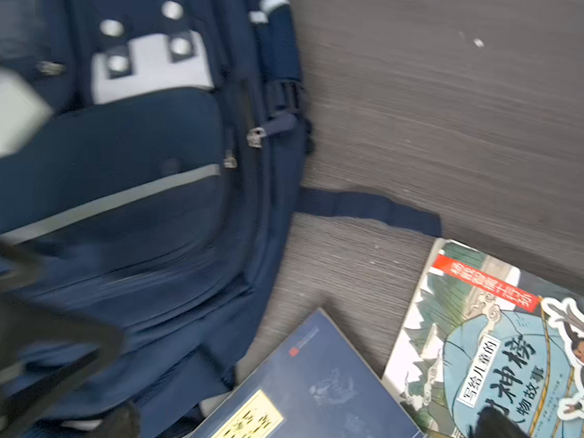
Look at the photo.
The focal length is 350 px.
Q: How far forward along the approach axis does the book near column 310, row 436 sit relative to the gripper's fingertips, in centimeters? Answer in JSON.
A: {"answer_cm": 12.2}
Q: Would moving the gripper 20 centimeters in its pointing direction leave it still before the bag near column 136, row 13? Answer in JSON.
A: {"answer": true}
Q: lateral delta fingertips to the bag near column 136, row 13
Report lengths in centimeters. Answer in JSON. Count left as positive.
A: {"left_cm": 15.7}
